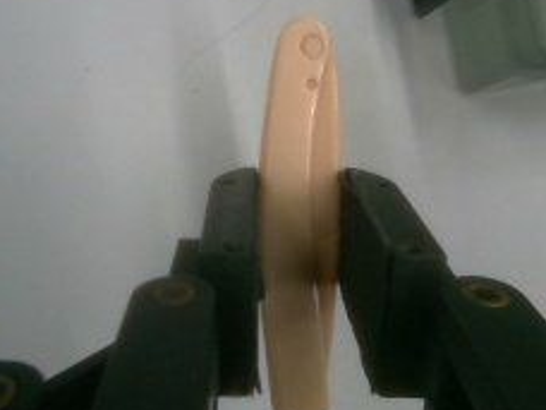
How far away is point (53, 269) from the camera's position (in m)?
0.142

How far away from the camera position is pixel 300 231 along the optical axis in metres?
0.094

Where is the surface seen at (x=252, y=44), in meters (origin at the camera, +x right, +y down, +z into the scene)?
(-0.006, -0.047, 0.149)

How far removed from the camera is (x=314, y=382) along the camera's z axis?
0.102 meters

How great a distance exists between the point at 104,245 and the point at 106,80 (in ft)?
0.152

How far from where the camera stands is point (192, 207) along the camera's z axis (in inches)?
5.78

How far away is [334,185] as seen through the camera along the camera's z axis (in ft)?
0.314

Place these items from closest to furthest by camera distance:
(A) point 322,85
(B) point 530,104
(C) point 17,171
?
(A) point 322,85, (C) point 17,171, (B) point 530,104

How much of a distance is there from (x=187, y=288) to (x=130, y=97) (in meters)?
0.089

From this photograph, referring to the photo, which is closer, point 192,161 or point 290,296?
point 290,296

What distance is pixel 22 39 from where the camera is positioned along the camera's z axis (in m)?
0.139

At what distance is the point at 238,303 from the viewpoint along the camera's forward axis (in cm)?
7.3

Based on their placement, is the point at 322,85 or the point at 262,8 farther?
the point at 262,8

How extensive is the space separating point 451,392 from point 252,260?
3.0cm

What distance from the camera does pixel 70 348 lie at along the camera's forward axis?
0.143 m

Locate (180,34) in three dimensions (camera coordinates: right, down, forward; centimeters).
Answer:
(-2.7, -4.9, 14.6)

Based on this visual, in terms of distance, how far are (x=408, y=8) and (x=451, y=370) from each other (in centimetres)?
12.0

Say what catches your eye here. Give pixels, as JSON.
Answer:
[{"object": "peach-coloured ring", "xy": [298, 212]}]
